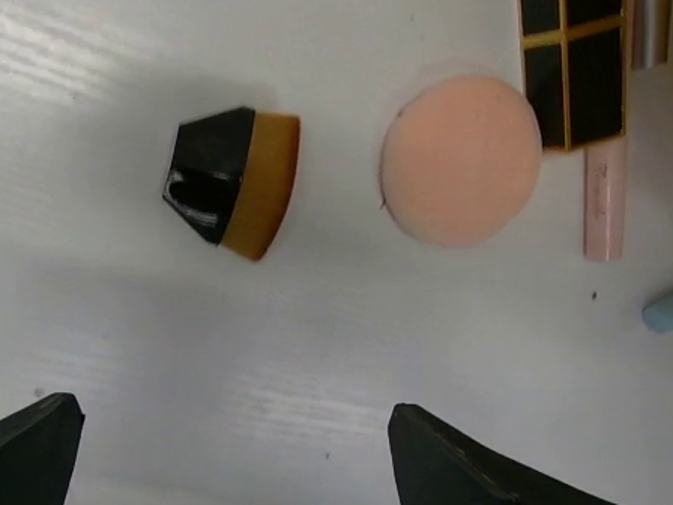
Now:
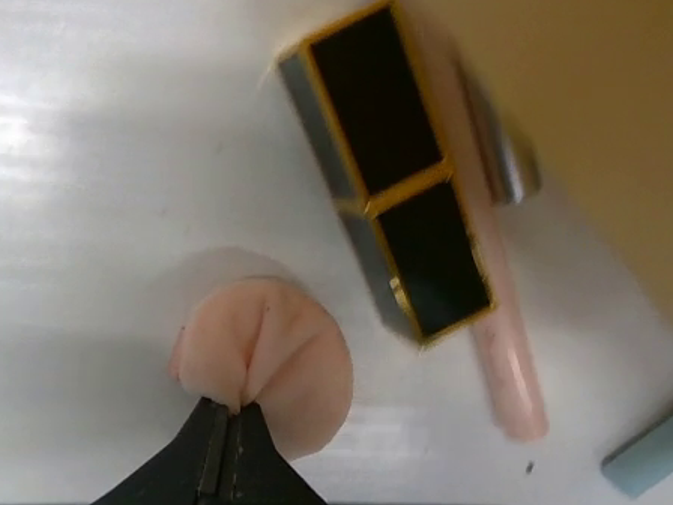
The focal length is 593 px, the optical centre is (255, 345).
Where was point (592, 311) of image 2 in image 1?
[669, 179]
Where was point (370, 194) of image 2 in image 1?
[568, 24]
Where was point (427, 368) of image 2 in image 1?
[548, 191]
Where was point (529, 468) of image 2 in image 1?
[593, 296]
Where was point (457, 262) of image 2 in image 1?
[608, 92]
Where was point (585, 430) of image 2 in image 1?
[639, 275]
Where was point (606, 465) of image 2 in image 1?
[645, 308]
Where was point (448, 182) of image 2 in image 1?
[618, 31]
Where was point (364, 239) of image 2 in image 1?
[545, 65]
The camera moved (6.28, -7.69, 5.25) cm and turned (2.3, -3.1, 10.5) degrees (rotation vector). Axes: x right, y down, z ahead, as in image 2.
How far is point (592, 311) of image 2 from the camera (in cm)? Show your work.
In image 1: (669, 179)
Lens distortion: small
Without the rotation = (669, 179) rotated by (-2.3, 3.1, -10.5) degrees = (676, 121)
Disparity in y = 121 - 311 = -190 px
Pixels from centre = 121 - 345 = -224 px
Depth = (focal length * move down - pixels from centre * move ahead) / disparity = (593 * (-7.69) - (-224) * 5.25) / (-190) = (-4560.17 - (-1176)) / (-190) = -3384.17 / (-190) = 17.8 cm
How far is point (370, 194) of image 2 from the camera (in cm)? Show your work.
In image 1: (568, 24)
Lens distortion: small
Without the rotation = (568, 24) rotated by (-2.3, 3.1, -10.5) degrees = (540, -9)
Disparity in y = -9 - 194 = -203 px
Pixels from centre = -9 - 345 = -354 px
Depth = (focal length * move down - pixels from centre * move ahead) / disparity = (593 * (-7.69) - (-354) * 5.25) / (-203) = (-4560.17 - (-1858.5)) / (-203) = -2701.67 / (-203) = 13.3 cm
